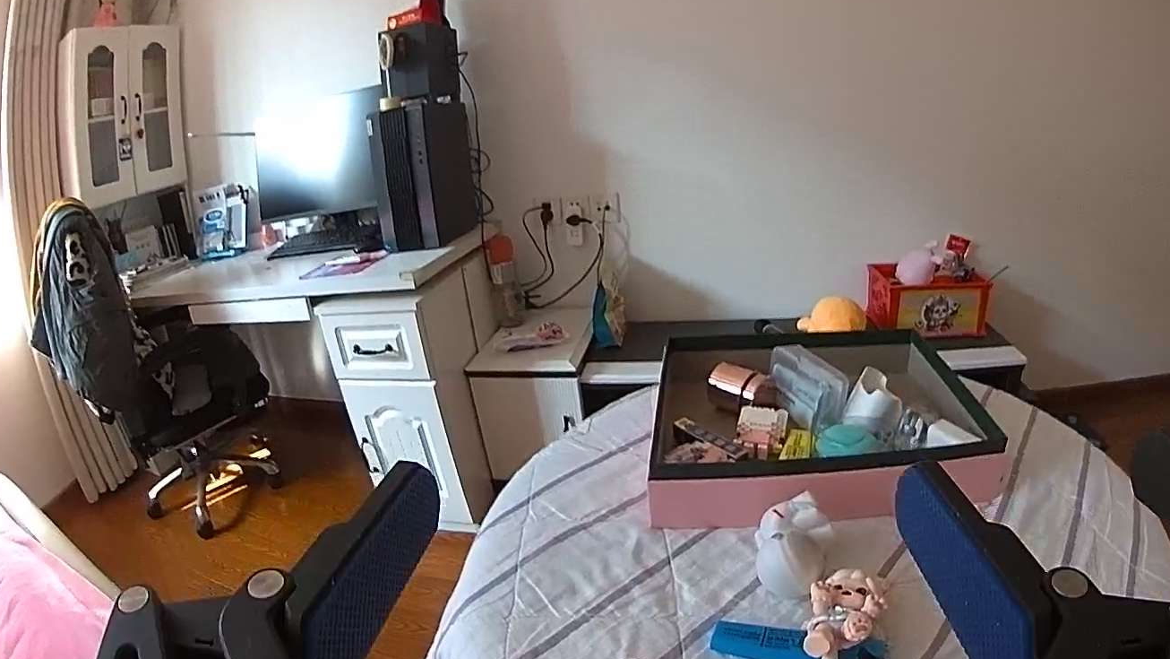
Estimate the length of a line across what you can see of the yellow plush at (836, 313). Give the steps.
True span ≈ 14.1 cm
Edge pixels: (809, 314), (864, 313)
Span in pixels = √((864 − 809)² + (314 − 313)²) = 55 px
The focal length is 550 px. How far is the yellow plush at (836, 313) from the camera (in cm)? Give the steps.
Depth = focal length × true span ÷ span in pixels = 550 × 14.1 ÷ 55 = 141.0 cm
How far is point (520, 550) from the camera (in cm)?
36.0
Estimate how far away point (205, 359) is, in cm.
127.0
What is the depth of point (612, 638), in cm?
28.4
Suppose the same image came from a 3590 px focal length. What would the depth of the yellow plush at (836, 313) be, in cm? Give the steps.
Depth = focal length × true span ÷ span in pixels = 3590 × 14.1 ÷ 55 = 920.3 cm
